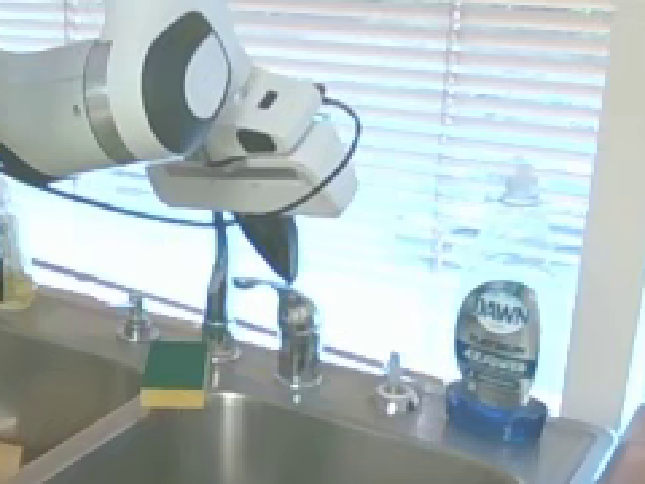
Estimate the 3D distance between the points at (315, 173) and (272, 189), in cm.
5.9
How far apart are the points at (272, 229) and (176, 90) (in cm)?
23.9
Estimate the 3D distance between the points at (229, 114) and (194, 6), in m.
0.092
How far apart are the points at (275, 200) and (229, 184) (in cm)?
4.4
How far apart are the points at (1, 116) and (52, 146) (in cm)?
4.1
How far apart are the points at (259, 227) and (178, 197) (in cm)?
8.0
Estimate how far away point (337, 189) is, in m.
0.839
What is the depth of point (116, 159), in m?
0.759
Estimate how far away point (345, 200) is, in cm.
84.7
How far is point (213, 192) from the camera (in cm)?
92.1
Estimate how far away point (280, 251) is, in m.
0.946
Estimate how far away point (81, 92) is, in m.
0.734
